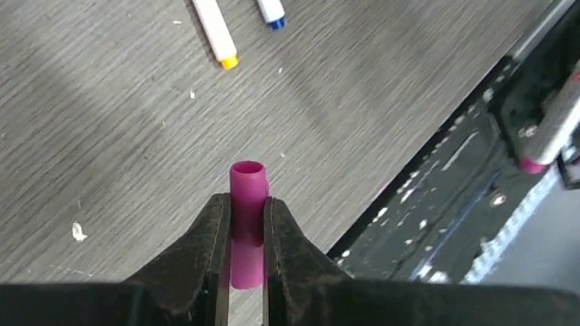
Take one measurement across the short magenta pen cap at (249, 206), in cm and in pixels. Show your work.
True size ≈ 4.2 cm
Opposite edges: (249, 161), (249, 288)
Size in pixels = 288 - 161 = 127 px
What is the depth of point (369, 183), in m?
0.29
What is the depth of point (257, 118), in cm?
23.8
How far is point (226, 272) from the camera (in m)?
0.12
